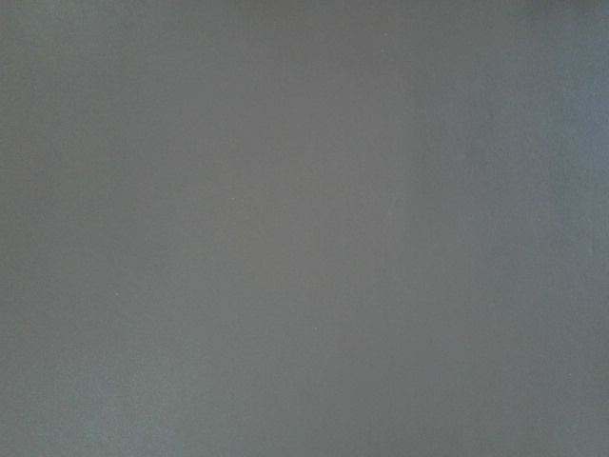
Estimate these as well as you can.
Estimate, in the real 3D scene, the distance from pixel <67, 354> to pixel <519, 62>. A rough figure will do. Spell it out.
three hundred seventy millimetres
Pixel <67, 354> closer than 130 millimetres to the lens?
no
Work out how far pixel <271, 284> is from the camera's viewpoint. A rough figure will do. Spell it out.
three hundred five millimetres
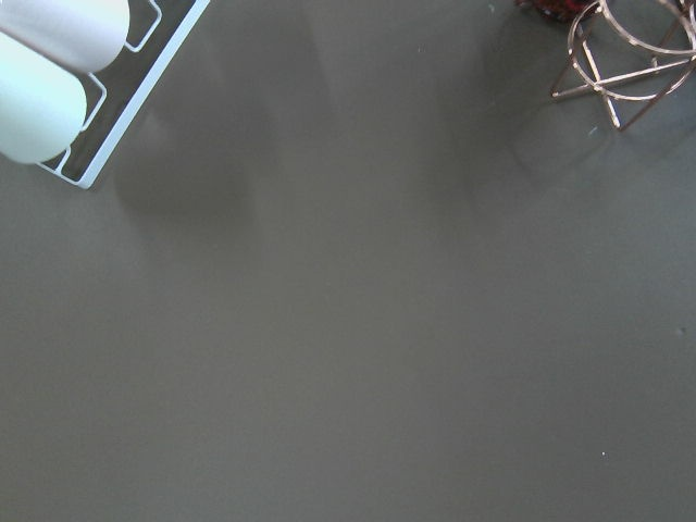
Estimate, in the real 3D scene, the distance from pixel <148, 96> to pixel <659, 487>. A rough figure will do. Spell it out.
four hundred eighty-eight millimetres
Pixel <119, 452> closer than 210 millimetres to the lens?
no
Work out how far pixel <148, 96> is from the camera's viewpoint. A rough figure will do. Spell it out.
four hundred twenty-eight millimetres
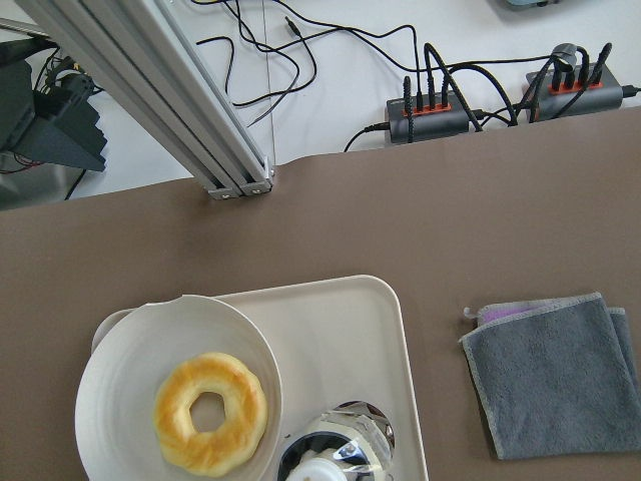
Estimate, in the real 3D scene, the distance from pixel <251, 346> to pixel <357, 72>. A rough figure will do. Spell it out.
three hundred ninety-nine millimetres
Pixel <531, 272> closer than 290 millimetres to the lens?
no
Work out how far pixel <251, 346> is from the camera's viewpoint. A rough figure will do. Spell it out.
four hundred thirty millimetres
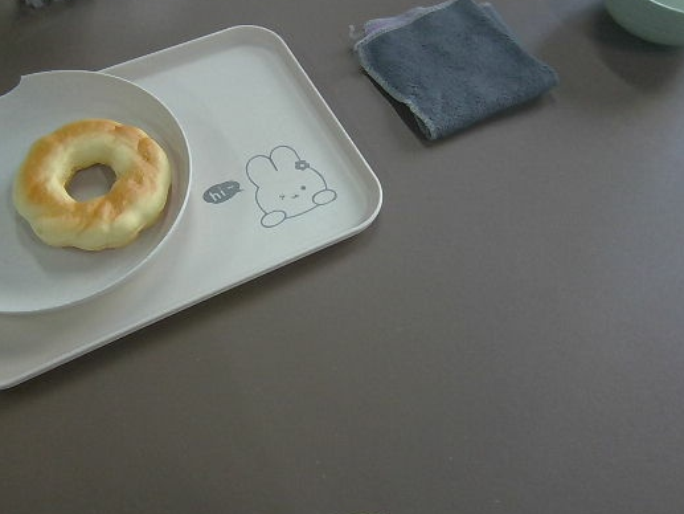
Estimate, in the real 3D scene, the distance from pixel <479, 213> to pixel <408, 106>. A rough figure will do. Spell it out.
one hundred four millimetres
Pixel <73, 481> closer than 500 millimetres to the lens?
yes
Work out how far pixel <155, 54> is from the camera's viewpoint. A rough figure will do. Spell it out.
five hundred millimetres
